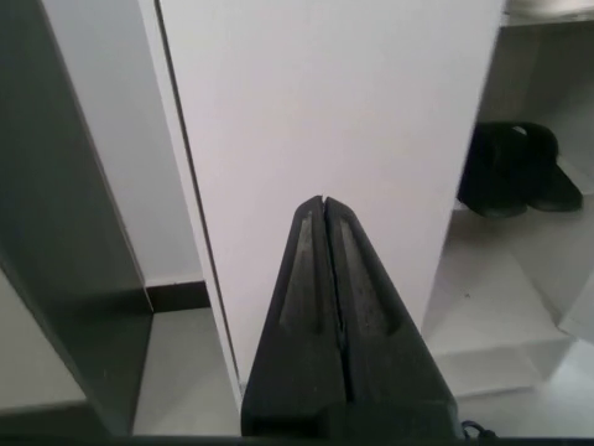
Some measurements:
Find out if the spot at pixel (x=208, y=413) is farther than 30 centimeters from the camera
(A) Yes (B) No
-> A
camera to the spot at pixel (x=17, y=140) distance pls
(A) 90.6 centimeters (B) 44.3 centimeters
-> B
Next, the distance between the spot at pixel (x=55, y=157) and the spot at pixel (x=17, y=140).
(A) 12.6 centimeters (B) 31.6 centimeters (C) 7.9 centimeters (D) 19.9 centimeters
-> C
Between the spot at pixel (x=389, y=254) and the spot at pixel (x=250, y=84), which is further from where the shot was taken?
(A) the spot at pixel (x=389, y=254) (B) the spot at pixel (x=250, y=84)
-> A
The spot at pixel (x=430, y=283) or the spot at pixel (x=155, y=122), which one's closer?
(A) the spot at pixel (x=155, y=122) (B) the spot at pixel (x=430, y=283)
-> B
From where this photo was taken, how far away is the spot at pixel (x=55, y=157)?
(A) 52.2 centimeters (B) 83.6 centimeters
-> A
